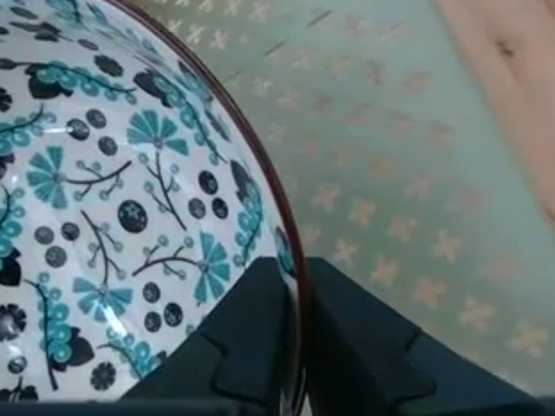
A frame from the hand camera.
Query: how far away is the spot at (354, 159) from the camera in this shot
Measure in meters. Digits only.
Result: 0.151
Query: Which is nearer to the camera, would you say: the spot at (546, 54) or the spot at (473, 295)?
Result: spot at (473, 295)
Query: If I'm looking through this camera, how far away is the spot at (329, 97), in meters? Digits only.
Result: 0.157
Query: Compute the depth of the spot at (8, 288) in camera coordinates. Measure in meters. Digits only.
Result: 0.161
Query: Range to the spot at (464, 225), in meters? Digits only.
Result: 0.134
